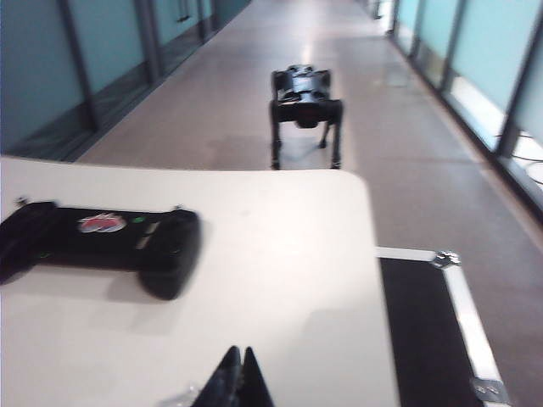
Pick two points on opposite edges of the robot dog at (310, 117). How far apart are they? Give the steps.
Actual span ≈ 29.6 cm
Opposite edges: (270, 117), (342, 117)
Span in the image = 342 - 270 = 72 px
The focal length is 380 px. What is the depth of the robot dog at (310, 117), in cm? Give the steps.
Distance from the camera = focal length * actual span / span in the image = 380 * 29.6 / 72 = 156.2 cm
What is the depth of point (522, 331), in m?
1.16
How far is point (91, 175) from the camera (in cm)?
57.1
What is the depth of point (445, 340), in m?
0.55
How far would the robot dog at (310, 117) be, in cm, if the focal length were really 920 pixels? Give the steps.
Distance from the camera = focal length * actual span / span in the image = 920 * 29.6 / 72 = 378.2 cm
